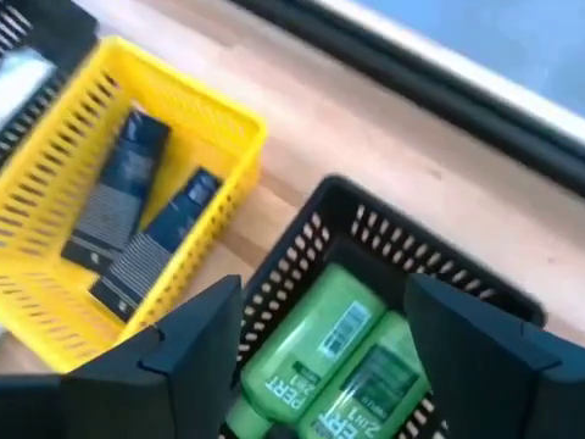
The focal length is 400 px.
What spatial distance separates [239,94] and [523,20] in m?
0.932

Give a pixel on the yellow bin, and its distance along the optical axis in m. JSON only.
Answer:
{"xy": [29, 232], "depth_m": 0.232}

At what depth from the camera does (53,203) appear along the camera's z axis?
23.5 cm

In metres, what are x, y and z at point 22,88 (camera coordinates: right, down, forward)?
(-0.159, -0.077, 0.230)

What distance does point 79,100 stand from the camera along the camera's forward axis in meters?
0.219

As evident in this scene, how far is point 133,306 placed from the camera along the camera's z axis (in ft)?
0.741

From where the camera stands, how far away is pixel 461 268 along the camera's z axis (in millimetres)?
178

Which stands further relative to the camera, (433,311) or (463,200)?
(463,200)

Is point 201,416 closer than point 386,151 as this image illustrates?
Yes

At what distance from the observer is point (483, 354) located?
0.071 m

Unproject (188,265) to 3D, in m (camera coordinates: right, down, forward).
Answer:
(-0.055, 0.024, 0.210)

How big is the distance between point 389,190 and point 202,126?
4.62 inches

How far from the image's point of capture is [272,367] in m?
0.194

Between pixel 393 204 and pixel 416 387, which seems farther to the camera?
pixel 393 204

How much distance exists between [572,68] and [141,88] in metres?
0.969

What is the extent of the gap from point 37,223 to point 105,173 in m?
0.050

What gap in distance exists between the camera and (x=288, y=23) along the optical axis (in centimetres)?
26.1

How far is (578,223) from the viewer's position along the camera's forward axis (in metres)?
0.214
